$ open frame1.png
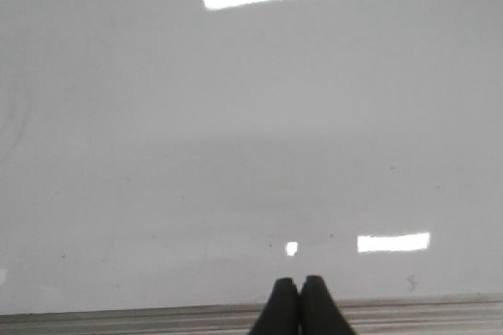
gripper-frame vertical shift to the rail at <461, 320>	down by 1.2 inches
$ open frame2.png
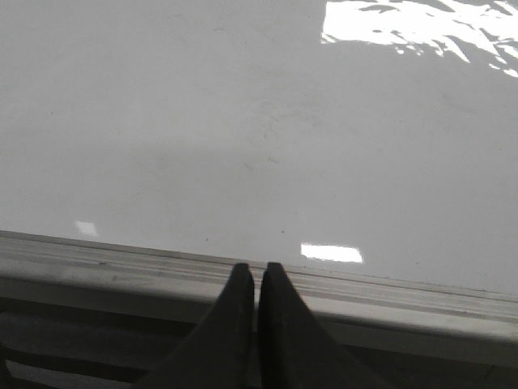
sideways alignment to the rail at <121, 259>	left by 2.4 inches
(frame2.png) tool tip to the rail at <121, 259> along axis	2.5 inches
